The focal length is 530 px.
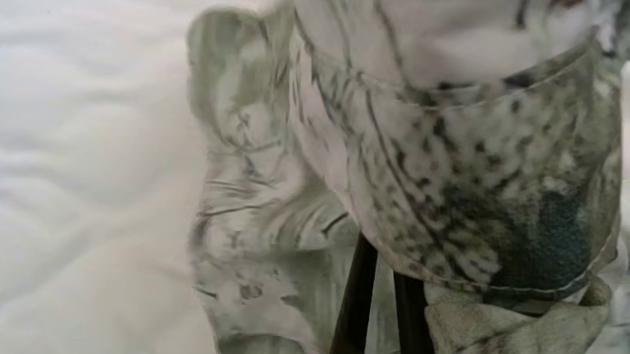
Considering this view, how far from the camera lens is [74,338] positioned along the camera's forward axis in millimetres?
281

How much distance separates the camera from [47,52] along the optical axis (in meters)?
0.36

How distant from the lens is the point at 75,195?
313mm

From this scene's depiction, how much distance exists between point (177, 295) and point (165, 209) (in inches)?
2.05

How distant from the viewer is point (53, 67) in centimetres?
35.6

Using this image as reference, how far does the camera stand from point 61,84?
35.0 centimetres

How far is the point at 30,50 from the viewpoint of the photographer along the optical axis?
0.36 metres

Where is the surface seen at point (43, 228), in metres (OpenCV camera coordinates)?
(-0.145, 0.029, 0.305)

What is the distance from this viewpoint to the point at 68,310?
0.29m

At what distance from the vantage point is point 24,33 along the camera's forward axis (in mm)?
366

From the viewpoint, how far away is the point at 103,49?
0.36 metres

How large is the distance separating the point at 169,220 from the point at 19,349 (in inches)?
3.80

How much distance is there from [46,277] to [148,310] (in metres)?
0.06

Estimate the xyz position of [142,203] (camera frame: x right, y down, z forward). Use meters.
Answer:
(-0.096, 0.016, 0.315)

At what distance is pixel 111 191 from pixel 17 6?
150 millimetres

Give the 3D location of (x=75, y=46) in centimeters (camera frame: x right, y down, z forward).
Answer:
(-15.0, -8.2, 36.4)

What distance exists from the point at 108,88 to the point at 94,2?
0.234 feet

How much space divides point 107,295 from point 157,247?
0.115 ft
